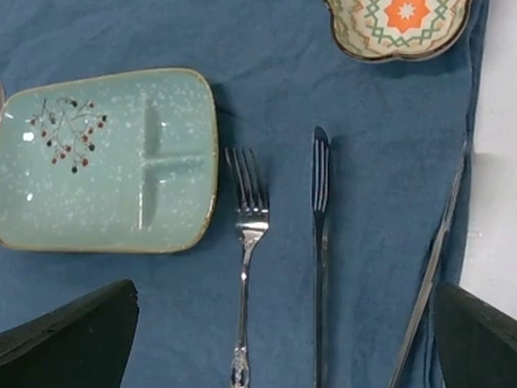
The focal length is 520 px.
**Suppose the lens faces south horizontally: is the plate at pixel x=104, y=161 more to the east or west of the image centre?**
east

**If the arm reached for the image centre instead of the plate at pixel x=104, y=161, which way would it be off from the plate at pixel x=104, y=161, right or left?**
right

